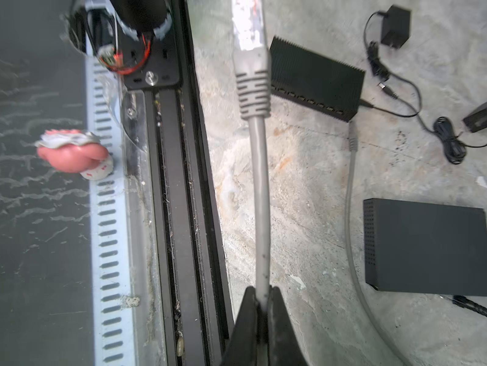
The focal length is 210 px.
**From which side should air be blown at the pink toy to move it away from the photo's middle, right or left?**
Right

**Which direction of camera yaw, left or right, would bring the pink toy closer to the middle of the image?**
Left

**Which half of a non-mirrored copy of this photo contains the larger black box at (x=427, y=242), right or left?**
Right

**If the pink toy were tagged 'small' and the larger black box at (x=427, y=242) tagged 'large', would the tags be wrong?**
No

